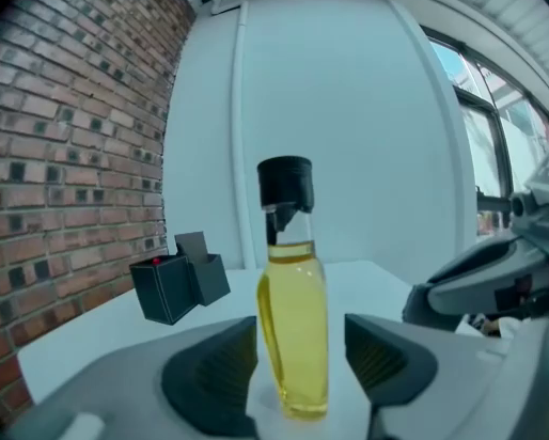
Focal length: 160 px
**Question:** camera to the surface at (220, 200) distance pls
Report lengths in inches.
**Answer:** Its depth is about 23.6 in.

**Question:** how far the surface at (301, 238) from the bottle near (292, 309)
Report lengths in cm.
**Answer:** It's about 3.8 cm.

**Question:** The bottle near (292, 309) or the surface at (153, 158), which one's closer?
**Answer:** The bottle near (292, 309) is closest.

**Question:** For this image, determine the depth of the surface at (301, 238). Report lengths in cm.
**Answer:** 8.4 cm, roughly.

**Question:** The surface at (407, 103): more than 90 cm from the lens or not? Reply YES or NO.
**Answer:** NO

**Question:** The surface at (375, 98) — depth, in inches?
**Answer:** Around 19.0 in.

